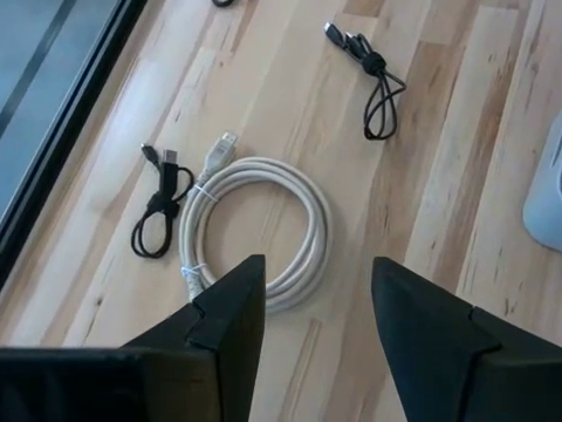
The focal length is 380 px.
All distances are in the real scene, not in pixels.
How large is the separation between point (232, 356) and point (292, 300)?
253 mm

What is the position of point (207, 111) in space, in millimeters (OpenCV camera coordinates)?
(-75, -102, 393)

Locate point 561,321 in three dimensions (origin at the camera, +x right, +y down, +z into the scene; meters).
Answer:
(0.208, 0.082, 0.274)

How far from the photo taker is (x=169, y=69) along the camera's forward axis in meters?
0.420

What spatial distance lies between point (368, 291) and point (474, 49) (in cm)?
24.6

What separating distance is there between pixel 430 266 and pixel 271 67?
24.9 cm

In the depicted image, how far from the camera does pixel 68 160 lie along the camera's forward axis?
0.415 meters

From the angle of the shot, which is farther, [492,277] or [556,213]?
[492,277]

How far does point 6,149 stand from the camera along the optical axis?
166.9 centimetres

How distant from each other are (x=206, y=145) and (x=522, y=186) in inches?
11.30

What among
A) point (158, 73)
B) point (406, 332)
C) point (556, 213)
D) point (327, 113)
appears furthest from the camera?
point (158, 73)

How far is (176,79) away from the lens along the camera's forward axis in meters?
0.414

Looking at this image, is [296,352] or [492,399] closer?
[492,399]

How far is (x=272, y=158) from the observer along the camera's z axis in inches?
13.70

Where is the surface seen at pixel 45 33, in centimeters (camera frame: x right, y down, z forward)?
(-113.4, -85.3, 182.9)

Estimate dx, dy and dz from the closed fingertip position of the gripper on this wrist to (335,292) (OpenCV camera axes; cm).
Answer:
(3.4, 4.8, 20.6)

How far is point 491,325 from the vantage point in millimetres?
65

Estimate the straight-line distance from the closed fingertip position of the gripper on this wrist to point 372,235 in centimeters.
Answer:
22.3

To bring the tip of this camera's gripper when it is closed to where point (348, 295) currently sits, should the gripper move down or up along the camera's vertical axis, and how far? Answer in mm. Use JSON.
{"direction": "down", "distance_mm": 50}

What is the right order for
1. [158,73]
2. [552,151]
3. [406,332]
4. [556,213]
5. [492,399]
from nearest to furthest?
[492,399], [406,332], [556,213], [552,151], [158,73]

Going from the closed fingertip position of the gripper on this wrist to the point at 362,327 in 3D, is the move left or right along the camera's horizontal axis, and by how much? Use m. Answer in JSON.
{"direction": "right", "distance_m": 0.054}

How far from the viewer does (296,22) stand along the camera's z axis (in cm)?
40.2

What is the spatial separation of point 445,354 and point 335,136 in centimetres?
30.6

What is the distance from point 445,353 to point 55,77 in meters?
2.065

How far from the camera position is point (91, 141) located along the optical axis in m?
0.416

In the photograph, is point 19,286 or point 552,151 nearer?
point 552,151

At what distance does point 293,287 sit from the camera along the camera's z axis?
0.313 meters
